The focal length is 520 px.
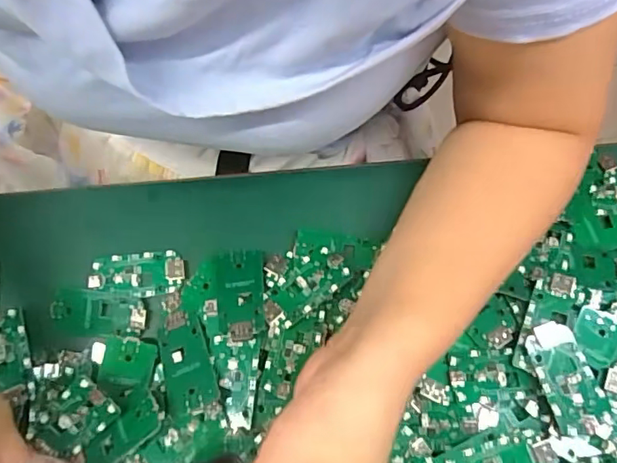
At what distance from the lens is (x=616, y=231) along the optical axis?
357 millimetres

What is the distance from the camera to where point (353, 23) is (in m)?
0.202

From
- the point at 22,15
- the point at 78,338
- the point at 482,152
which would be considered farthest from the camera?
the point at 78,338

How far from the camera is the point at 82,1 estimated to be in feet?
0.670

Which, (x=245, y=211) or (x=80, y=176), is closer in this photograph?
(x=245, y=211)

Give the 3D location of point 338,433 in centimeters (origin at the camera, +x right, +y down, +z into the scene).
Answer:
(1.2, 7.8, 20.2)

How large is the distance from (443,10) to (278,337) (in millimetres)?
213

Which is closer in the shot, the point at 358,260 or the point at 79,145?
the point at 358,260

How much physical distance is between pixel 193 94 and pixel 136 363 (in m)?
0.180

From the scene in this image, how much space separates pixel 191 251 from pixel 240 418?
115mm

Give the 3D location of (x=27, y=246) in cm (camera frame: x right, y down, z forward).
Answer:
(-19.5, 1.1, 36.4)

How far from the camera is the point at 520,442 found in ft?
1.028

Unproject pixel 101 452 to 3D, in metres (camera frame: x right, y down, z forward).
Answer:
(-0.121, 0.129, 0.307)

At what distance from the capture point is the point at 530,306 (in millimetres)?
328

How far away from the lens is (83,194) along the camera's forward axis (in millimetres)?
373

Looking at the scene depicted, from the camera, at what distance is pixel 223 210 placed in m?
0.367

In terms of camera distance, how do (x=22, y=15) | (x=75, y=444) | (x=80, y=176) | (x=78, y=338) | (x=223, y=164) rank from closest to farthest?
1. (x=22, y=15)
2. (x=75, y=444)
3. (x=78, y=338)
4. (x=223, y=164)
5. (x=80, y=176)

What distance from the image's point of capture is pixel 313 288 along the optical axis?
1.114 feet

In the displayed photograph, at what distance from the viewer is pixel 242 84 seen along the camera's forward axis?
9.41 inches

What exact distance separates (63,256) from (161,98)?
17.8 cm

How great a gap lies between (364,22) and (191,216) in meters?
0.207

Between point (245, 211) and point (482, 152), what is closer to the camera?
point (482, 152)
